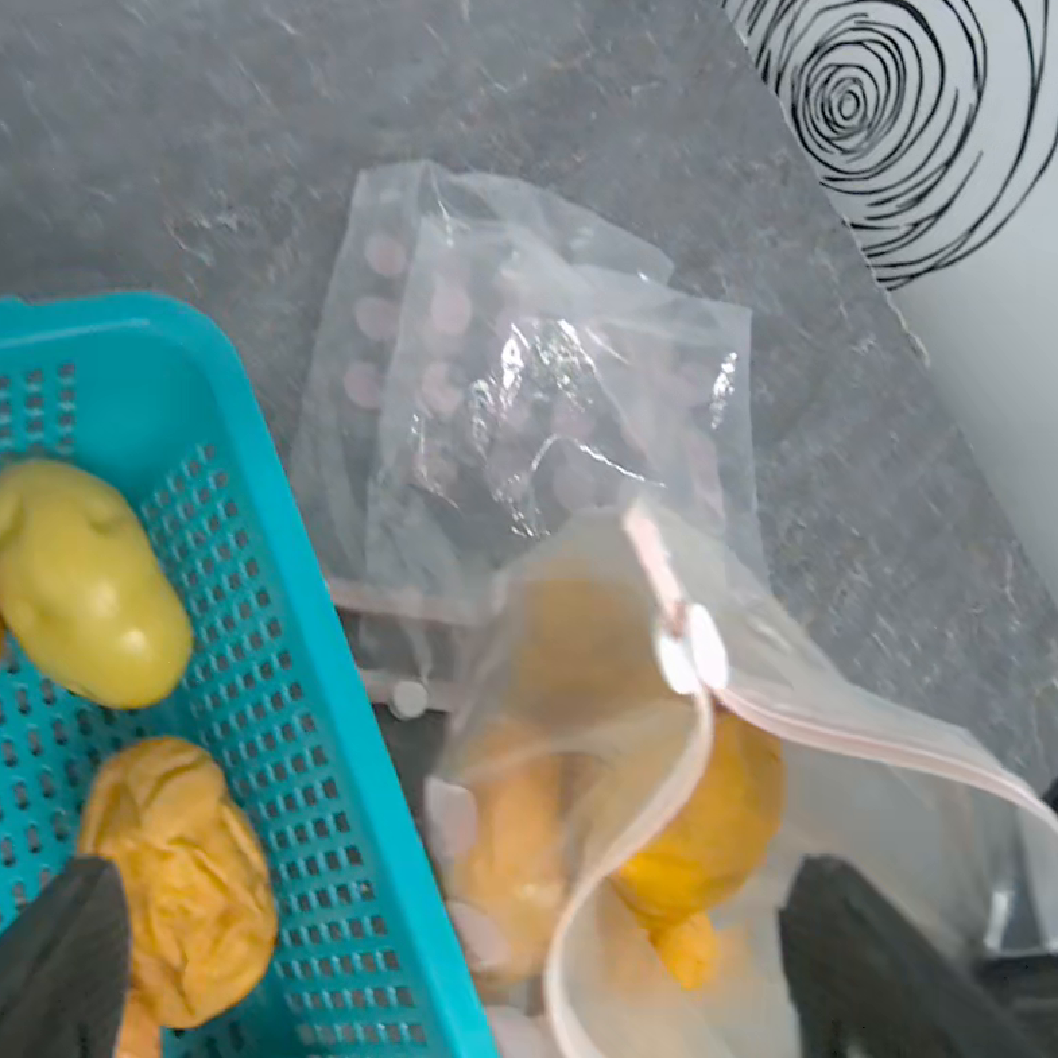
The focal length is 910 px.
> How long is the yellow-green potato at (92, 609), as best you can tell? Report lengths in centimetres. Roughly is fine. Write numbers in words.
nine centimetres
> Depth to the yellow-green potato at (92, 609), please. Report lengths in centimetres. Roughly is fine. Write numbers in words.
thirty-one centimetres
